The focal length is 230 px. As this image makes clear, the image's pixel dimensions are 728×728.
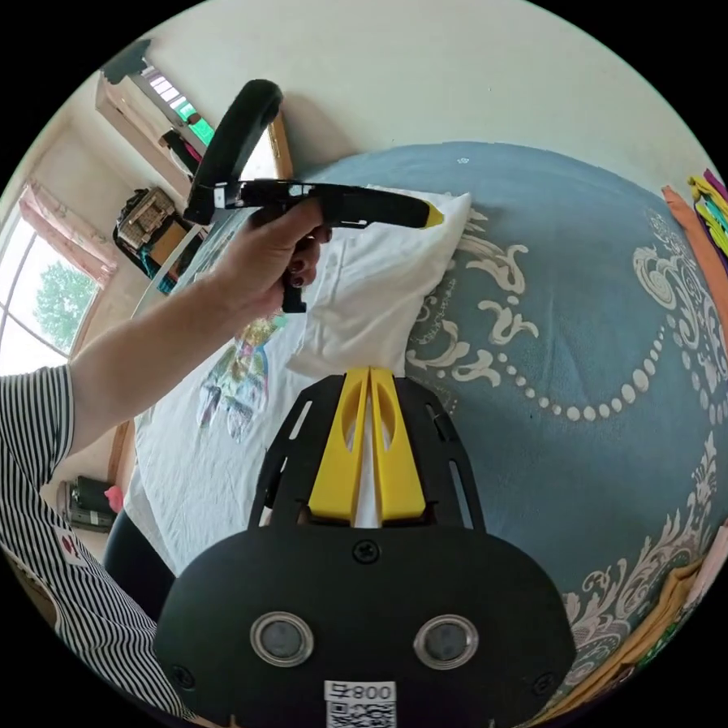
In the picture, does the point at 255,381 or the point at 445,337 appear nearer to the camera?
the point at 445,337

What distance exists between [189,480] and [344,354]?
304 mm

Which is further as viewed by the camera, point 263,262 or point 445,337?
point 445,337

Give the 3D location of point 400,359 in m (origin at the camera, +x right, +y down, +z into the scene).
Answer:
(0.032, -0.004, 0.198)

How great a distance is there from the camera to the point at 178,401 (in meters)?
0.346

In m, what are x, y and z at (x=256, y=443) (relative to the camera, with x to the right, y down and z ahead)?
(-0.120, 0.087, 0.227)

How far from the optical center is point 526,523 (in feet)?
0.354

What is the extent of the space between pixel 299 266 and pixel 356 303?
0.085 metres

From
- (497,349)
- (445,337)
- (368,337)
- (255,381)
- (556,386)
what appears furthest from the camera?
(255,381)

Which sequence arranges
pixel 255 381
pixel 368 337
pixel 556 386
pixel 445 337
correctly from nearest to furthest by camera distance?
pixel 556 386
pixel 445 337
pixel 368 337
pixel 255 381

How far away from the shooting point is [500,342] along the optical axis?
0.565 feet

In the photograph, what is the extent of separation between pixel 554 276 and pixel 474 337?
11.5cm

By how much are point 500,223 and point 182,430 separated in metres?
0.564

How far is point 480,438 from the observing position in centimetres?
14.9

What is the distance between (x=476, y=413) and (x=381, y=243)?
0.778ft

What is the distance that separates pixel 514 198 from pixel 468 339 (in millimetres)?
245

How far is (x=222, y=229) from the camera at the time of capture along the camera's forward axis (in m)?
0.755

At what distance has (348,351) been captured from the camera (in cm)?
22.5

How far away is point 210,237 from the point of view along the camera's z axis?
787mm

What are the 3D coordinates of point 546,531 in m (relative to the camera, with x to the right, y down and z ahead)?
(0.127, 0.114, 0.098)

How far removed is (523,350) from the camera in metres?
0.161

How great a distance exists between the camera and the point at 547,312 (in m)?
0.162

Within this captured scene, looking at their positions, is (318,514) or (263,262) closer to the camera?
(318,514)
